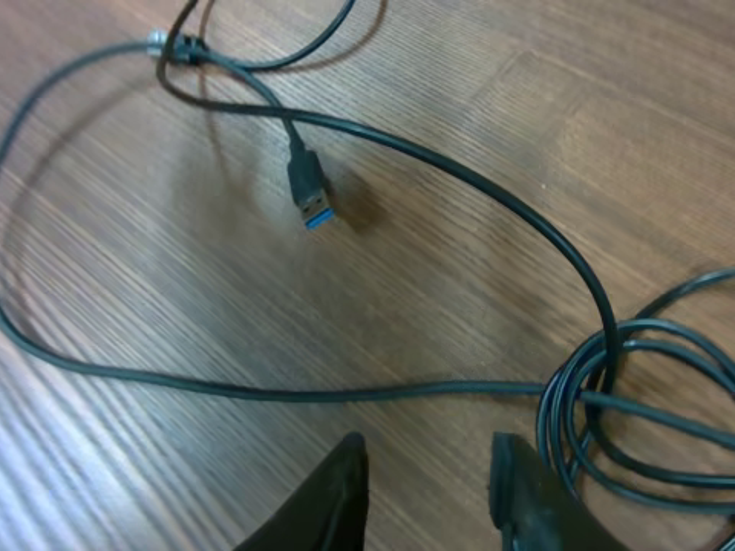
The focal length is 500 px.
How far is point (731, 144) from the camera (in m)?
0.20
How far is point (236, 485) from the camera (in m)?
0.18
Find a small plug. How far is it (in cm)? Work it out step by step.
Pixel: (307, 175)
Opposite edges: (290, 187), (326, 180)
Span in pixels = sqrt((326 - 290)^2 + (187 - 180)^2) = 37 px
Physical span ≈ 1.5 cm
Distance = focal length * physical span / span in pixels = 500 * 1.5 / 37 = 20.3 cm
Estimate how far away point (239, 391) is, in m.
0.19
